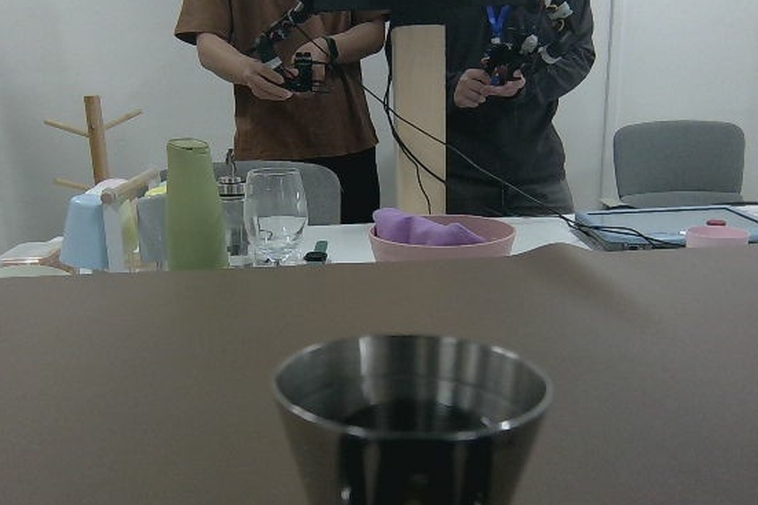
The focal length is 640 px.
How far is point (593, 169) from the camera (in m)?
2.65
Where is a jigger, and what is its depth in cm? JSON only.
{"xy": [373, 441], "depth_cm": 16.5}
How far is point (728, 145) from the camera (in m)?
2.20
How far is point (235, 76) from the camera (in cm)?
152.3
